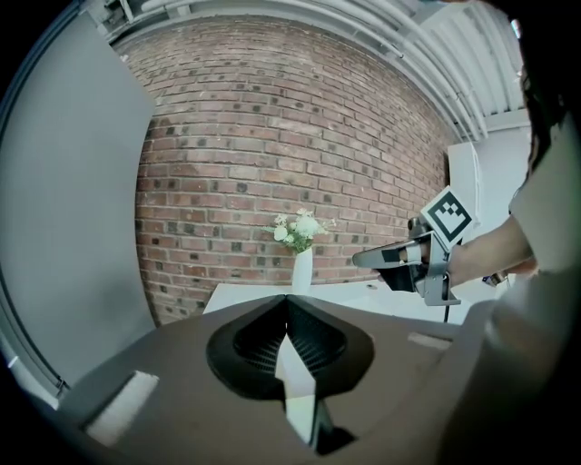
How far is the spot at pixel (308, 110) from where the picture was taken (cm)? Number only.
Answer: 50.4
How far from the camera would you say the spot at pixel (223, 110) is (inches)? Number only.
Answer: 17.0
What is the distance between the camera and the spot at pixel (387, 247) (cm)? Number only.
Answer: 17.7
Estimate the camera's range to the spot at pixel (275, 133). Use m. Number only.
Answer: 0.495
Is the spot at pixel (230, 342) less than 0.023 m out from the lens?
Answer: no
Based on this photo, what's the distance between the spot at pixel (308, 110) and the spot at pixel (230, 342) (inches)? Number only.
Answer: 30.0
